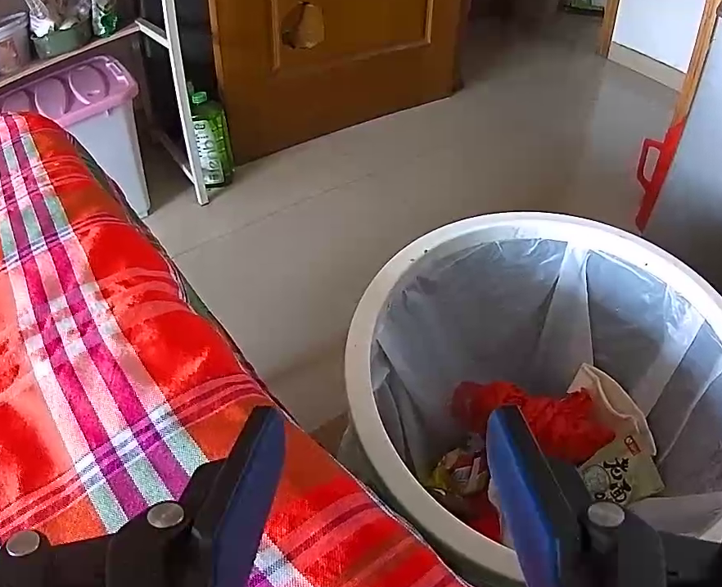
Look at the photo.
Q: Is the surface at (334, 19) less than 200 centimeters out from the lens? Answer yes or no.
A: Yes.
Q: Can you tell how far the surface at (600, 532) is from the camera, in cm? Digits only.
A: 6.7
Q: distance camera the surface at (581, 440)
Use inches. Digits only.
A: 11.9
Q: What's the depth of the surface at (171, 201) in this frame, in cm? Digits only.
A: 114.2
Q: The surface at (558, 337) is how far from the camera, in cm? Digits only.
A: 36.2
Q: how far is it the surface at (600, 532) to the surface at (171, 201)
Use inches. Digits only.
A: 47.7
